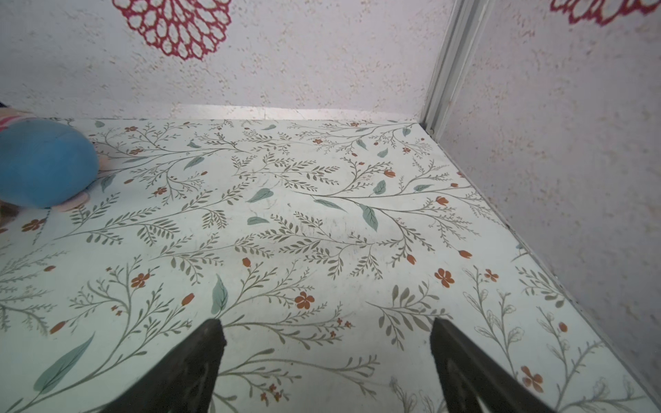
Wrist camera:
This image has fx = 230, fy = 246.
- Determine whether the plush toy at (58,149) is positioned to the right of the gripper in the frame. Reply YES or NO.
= NO
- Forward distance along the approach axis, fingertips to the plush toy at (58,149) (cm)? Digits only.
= 15.8
